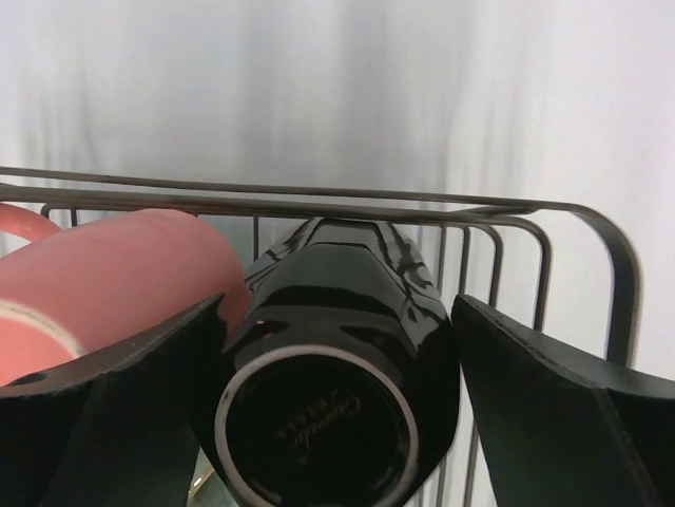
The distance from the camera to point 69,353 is 10.1cm.
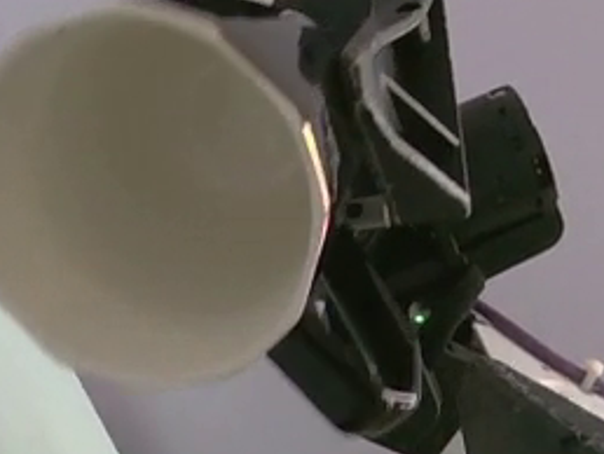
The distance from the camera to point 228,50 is 17.6cm.
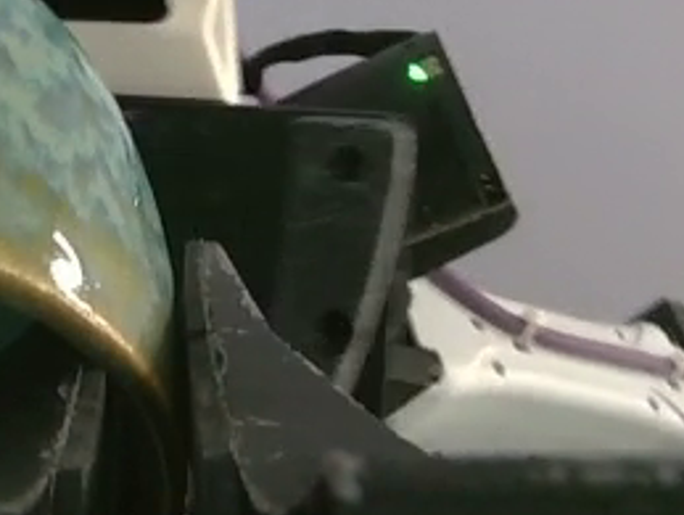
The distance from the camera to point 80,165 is 11.0cm.
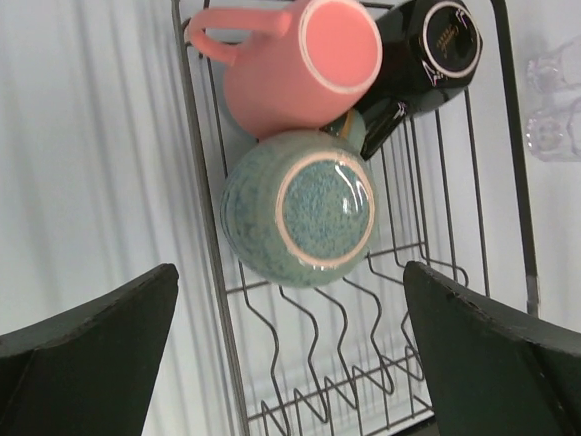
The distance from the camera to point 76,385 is 8.1cm.
